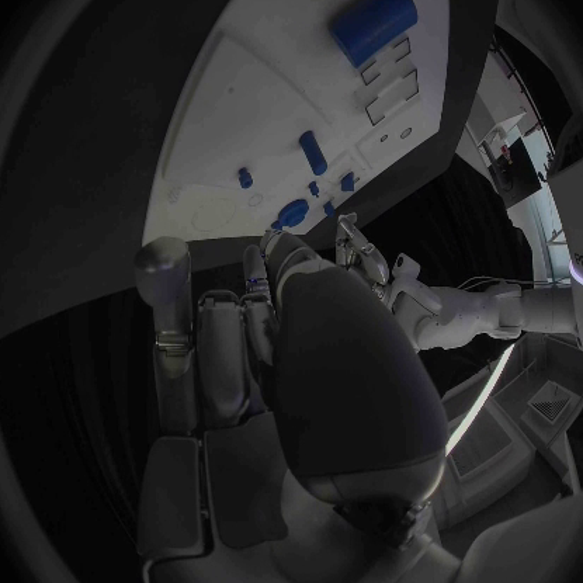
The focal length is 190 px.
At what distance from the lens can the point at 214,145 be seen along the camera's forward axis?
0.439 ft

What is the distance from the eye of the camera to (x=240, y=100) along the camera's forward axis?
11.0cm

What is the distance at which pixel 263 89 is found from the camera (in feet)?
0.362

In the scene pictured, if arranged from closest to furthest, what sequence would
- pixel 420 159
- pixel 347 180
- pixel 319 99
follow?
pixel 319 99, pixel 347 180, pixel 420 159

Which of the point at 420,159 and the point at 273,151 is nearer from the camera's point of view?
the point at 273,151

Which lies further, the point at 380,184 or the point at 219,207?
the point at 380,184

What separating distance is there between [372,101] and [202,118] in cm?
16.3

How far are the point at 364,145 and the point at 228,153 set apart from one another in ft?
0.650

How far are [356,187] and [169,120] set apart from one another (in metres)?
0.357

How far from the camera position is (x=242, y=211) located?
0.881 ft

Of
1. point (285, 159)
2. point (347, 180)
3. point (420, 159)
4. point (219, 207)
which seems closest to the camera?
point (285, 159)

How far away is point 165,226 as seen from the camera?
0.660 feet

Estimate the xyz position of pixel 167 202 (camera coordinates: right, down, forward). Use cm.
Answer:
(-13.7, -7.8, 17.4)

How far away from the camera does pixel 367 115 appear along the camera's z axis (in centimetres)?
18.8

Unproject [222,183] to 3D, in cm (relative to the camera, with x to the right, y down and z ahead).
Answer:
(-7.2, -9.0, 17.7)

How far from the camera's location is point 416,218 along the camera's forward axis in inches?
37.93

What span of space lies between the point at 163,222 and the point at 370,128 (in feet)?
0.945

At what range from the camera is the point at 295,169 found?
0.225m

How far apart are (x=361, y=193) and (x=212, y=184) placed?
372 millimetres

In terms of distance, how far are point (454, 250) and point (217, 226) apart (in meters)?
1.368

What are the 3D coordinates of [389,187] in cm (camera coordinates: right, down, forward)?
(28.1, -24.2, 46.7)

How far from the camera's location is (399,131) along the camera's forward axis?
222 mm

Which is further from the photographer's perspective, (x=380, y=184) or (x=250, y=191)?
(x=380, y=184)
